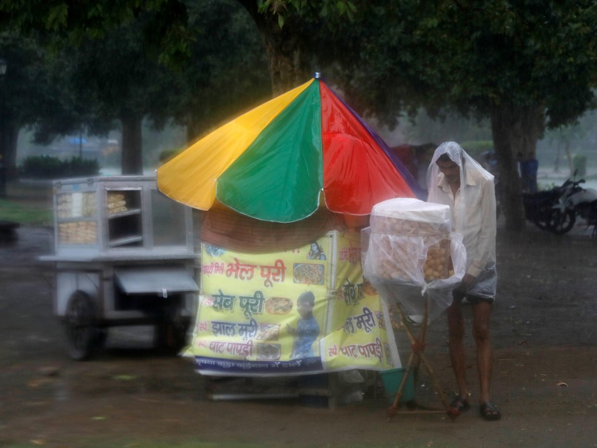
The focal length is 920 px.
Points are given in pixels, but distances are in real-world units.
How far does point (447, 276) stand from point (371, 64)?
15982 mm

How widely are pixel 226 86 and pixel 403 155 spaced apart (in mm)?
5493

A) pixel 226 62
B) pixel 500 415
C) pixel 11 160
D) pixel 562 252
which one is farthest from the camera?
pixel 11 160

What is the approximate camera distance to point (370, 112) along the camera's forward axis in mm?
25197

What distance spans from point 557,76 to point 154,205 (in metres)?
12.2

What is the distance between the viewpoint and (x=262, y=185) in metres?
6.48

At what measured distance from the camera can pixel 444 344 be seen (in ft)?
30.2

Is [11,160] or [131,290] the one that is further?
[11,160]

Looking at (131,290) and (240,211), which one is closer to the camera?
(240,211)

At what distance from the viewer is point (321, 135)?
264 inches

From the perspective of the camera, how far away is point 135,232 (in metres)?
8.27

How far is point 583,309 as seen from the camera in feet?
36.9

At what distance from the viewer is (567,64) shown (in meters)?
17.6

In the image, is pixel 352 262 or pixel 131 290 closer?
pixel 352 262

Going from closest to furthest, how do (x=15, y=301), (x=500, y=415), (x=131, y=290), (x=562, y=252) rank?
(x=500, y=415), (x=131, y=290), (x=15, y=301), (x=562, y=252)

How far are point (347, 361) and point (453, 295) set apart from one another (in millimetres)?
859

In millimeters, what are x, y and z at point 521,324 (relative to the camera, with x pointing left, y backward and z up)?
(-2501, -10299, -1130)

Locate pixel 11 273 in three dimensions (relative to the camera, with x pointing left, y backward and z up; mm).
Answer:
(4654, -15002, -796)

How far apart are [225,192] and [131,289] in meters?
1.76

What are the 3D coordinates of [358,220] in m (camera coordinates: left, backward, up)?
(-0.43, -6.66, 0.02)

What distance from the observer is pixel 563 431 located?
19.4ft

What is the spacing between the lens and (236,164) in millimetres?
6604

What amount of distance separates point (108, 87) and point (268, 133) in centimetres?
2477
